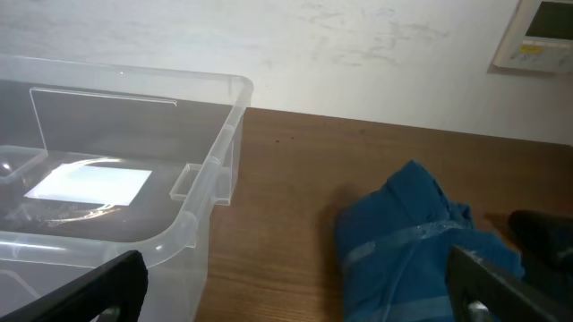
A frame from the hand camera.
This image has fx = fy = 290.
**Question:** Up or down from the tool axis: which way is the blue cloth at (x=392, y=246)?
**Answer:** down

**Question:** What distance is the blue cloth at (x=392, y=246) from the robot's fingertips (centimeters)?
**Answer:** 17.0 cm

